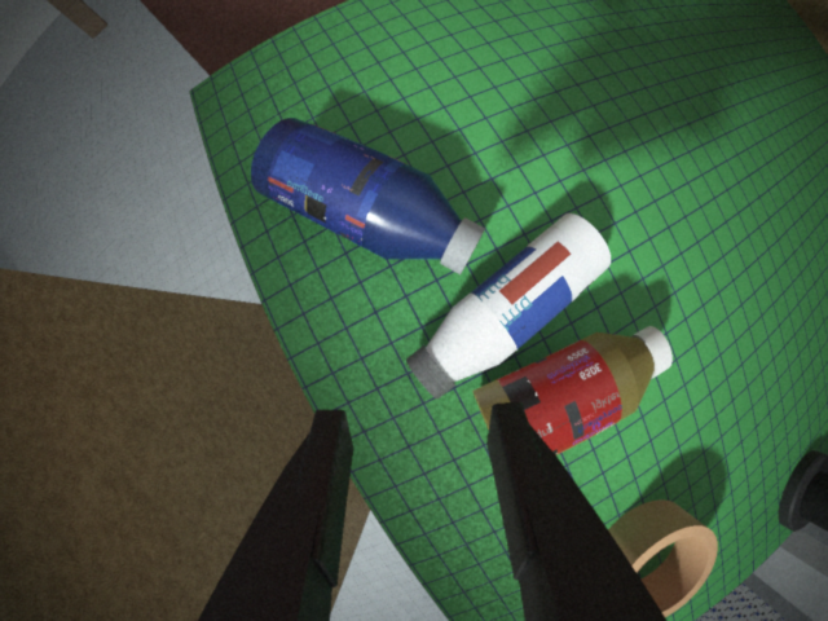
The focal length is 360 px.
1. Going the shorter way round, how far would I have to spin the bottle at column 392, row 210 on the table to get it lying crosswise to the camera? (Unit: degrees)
29
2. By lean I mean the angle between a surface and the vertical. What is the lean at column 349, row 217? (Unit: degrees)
46
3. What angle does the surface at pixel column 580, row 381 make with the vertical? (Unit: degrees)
61
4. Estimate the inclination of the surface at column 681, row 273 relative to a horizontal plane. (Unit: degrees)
0
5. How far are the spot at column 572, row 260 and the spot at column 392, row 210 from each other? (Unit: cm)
10
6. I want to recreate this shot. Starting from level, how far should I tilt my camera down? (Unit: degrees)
86
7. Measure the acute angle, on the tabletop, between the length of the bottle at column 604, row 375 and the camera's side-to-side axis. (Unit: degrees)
23
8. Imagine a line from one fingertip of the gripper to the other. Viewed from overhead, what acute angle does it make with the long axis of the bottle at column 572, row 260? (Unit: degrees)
37
